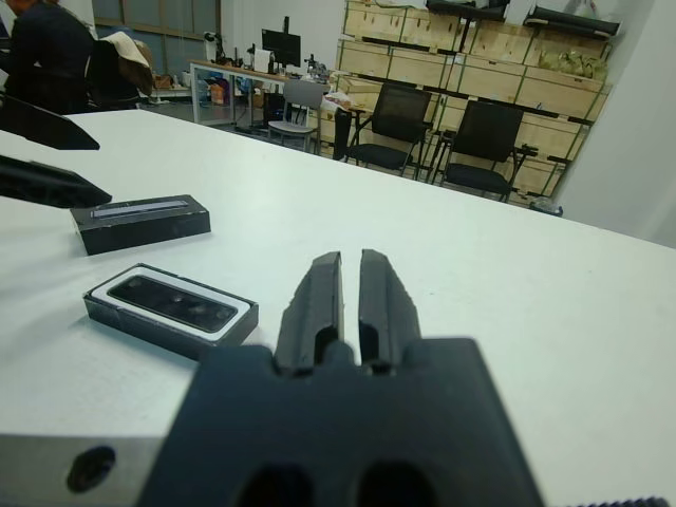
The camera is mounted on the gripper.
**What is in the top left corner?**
A person in dark clothes

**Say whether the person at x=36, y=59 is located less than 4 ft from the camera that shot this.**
No

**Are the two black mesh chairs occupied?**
No, both of them are empty.

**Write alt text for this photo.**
A dark robot gripper over a white table with two small black boxes, in a room with chairs and wooden crates.

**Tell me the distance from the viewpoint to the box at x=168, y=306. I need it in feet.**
From the lens, the box at x=168, y=306 is about 0.7 ft away.

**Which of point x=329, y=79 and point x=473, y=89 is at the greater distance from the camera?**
Of point x=329, y=79 and point x=473, y=89, the more remote from the camera is point x=329, y=79.

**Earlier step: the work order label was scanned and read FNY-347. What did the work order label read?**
FNY-347

